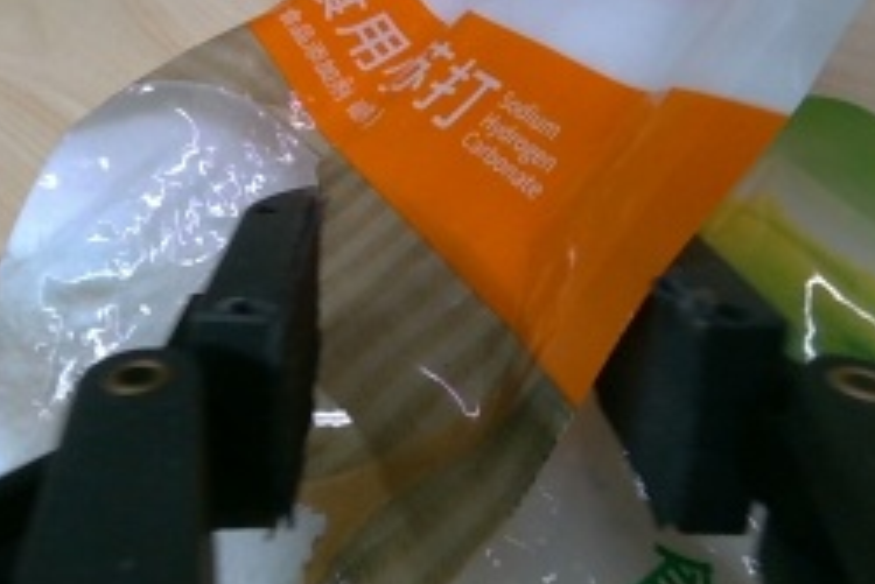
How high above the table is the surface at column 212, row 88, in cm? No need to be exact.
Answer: Its height is 3 cm.
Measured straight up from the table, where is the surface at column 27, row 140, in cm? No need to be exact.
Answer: Its height is 0 cm.
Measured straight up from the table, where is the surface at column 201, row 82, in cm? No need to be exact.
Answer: Its height is 3 cm.
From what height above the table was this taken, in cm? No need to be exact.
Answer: It's 14 cm up.
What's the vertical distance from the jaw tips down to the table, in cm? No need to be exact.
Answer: The tips are 4 cm up.
